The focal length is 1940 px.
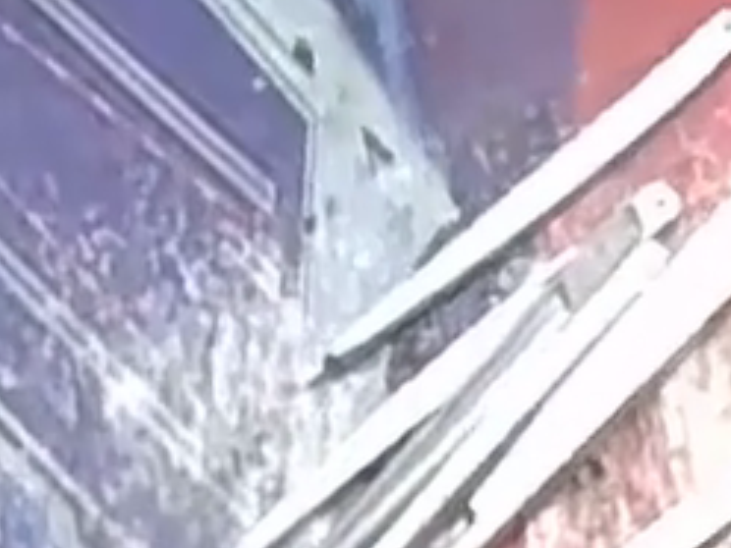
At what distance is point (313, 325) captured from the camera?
31.6 centimetres

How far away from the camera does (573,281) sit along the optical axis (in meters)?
0.30

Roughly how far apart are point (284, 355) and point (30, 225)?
0.05 meters

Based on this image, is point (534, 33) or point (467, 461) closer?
point (467, 461)

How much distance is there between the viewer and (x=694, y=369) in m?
0.30

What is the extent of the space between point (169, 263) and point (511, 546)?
76 mm

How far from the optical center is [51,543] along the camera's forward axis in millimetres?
308

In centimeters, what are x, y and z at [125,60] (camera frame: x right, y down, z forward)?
(-4.2, -3.8, 34.3)

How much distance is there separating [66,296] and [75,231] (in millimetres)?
12

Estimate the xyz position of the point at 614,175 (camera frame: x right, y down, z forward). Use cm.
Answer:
(4.2, -1.6, 32.1)

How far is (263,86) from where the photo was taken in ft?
1.10

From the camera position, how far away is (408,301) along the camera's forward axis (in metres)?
0.32

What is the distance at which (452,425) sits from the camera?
0.992 ft

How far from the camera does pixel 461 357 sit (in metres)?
0.31

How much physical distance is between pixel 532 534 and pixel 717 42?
9.1 cm

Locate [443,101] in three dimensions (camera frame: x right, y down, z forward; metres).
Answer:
(0.013, -0.030, 0.332)

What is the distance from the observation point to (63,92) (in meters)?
0.34

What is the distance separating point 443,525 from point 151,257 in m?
0.07

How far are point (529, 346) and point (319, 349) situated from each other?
3.4cm
